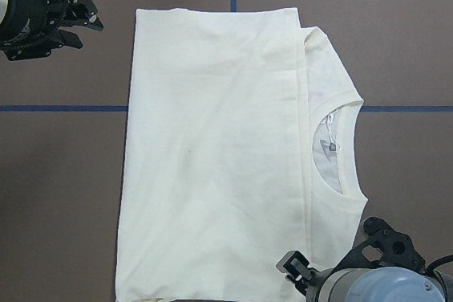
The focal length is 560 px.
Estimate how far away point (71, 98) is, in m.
0.900
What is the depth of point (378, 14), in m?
0.968
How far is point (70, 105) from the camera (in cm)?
89.8
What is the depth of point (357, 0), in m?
0.977
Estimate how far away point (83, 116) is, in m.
0.892
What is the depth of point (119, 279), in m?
0.775
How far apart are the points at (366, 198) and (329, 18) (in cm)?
33.3
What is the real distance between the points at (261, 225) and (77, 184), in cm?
28.8
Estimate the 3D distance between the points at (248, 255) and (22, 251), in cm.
33.0
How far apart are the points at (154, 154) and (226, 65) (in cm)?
18.8
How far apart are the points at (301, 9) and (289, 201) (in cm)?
35.2
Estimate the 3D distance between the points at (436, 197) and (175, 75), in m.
0.450
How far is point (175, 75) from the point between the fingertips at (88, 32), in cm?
17.5
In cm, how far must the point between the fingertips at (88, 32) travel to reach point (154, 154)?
20.0
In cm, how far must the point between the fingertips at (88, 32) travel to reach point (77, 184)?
23.0
